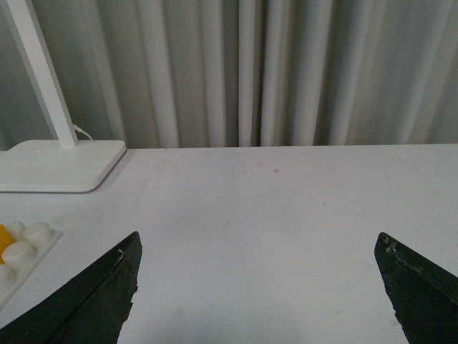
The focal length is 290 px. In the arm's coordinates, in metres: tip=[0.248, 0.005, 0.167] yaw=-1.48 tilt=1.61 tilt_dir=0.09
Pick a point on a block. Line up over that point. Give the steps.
Block: pixel (4, 234)
Where the gripper would land: below the picture
Error right in the picture ≈ -0.267 m
Error up in the picture ≈ 0.172 m
Picture right, in the arm's axes = (cos(yaw), sin(yaw)) = (cos(-1.48), sin(-1.48)) = (0.091, -0.996)
Picture up, in the arm's axes = (-sin(yaw), cos(yaw)) = (0.996, 0.091)
Move = error right * picture right + error up * picture up = -0.267 * (0.091, -0.996) + 0.172 * (0.996, 0.091) = (0.147, 0.282) m
Goal = tip + move = (0.248, 0.005) + (0.147, 0.282) = (0.395, 0.287) m
Distance to move = sqrt(0.147^2 + 0.282^2) = 0.318 m
Lined up before moving (within 0.02 m)? 0.318 >= 0.02, so no
